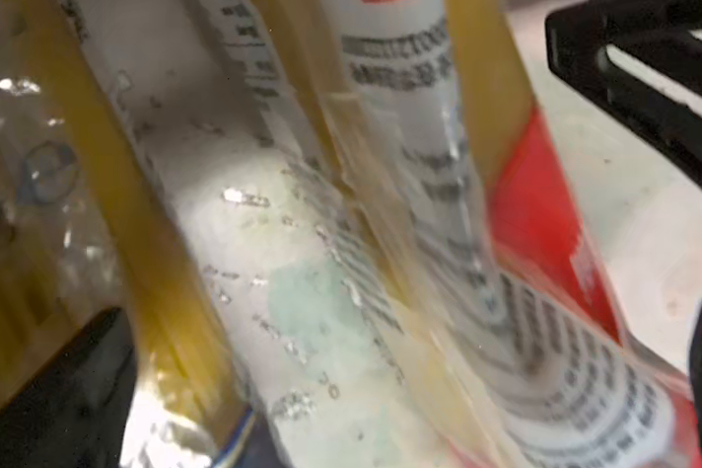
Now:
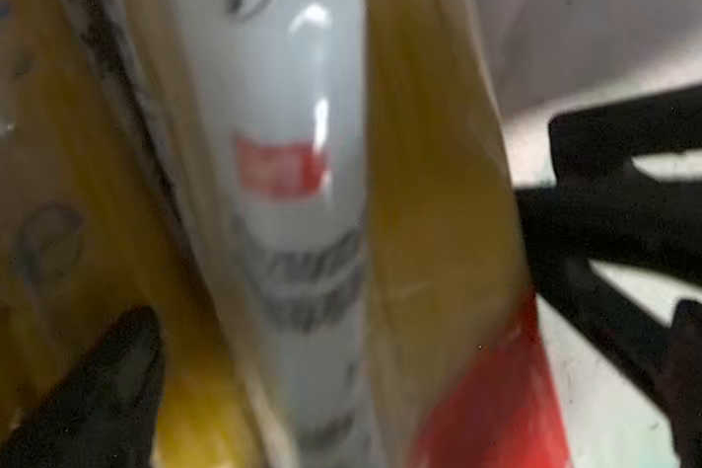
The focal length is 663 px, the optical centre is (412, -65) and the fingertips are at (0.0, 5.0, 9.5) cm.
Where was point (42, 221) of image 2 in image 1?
[41, 155]
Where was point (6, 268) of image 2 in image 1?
[12, 192]
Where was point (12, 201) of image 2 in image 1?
[16, 137]
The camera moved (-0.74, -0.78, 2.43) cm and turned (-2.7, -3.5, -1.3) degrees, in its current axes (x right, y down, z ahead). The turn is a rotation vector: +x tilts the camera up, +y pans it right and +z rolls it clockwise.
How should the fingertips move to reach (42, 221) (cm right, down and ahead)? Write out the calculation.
In image 1: (41, 155)
Lens distortion: small
Corrected for the turn = (41, 155) rotated by (2.7, 3.5, 1.3) degrees = (93, 107)
Parallax in y = 107 - 221 = -114 px
Pixels from centre = 107 - (-65) = 172 px
Depth = (focal length × move down - pixels from centre × move ahead) / parallax = (663 × (-0.78) - 172 × 2.43) / (-114) = (-517.14 - 417.96) / (-114) = -935.1 / (-114) = 8.2 cm
Right of the camera ≈ -4.6 cm
Down from the camera ≈ 3.3 cm
Offset = (right, down, depth) - fingertips = (-4.6, 3.3, 8.2) - (0.0, 5.0, 9.5) = (-4.6, -1.7, -1.3) cm
Would the fingertips close on that exact spot? no
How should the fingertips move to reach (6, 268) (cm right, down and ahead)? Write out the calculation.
In image 1: (12, 192)
Lens distortion: small
Corrected for the turn = (12, 192) rotated by (2.7, 3.5, 1.3) degrees = (66, 141)
Parallax in y = 141 - 268 = -127 px
Pixels from centre = 141 - (-65) = 206 px
Depth = (focal length × move down - pixels from centre × move ahead) / parallax = (663 × (-0.78) - 206 × 2.43) / (-127) = (-517.14 - 500.58) / (-127) = -1017.72 / (-127) = 8.0 cm
Right of the camera ≈ -4.9 cm
Down from the camera ≈ 3.7 cm
Offset = (right, down, depth) - fingertips = (-4.9, 3.7, 8.0) - (0.0, 5.0, 9.5) = (-4.9, -1.3, -1.5) cm
Would the fingertips close on that exact spot? no
